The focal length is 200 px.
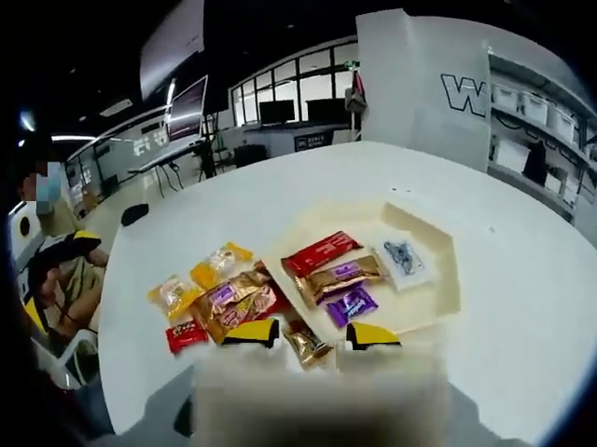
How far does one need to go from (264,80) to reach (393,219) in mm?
5505

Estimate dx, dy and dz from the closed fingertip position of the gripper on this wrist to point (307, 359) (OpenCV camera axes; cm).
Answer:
(-1.3, 4.6, 0.7)

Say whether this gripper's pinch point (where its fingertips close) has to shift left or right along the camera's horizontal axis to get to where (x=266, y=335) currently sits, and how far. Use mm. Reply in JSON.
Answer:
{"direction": "left", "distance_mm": 32}

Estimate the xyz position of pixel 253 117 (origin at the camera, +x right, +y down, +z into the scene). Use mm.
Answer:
(-1586, -3241, 4657)

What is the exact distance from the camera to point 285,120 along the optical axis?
2.592 m

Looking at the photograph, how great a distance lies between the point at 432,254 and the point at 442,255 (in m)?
0.014

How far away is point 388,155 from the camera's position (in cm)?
70.8

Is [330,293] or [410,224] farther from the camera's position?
[410,224]

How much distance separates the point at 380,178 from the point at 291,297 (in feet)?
1.332

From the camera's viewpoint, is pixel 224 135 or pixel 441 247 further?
pixel 224 135

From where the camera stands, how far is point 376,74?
183.5 centimetres

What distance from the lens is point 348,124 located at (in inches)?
93.93

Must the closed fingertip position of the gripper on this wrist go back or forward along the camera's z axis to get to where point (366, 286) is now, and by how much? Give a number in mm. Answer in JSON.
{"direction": "forward", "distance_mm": 56}

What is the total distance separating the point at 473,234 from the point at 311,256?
0.286 m

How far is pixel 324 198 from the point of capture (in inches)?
14.83

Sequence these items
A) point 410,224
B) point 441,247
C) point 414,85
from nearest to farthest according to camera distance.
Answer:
point 441,247
point 410,224
point 414,85

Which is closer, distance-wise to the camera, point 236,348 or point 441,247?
point 236,348

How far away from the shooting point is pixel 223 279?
202 mm

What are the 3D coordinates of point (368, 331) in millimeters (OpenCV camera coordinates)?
(30, 50, 88)

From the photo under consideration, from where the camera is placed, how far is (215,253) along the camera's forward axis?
0.229 m

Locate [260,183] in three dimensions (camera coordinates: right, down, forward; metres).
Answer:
(-0.123, -0.124, 0.472)

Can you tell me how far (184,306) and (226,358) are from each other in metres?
0.143

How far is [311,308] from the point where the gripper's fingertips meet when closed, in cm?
4.3

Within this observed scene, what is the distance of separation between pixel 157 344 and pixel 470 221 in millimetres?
515

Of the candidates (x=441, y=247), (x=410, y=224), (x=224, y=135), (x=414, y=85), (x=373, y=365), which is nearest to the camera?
(x=373, y=365)

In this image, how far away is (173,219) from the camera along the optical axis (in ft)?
1.168

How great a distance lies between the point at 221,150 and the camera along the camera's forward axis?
12.585 feet
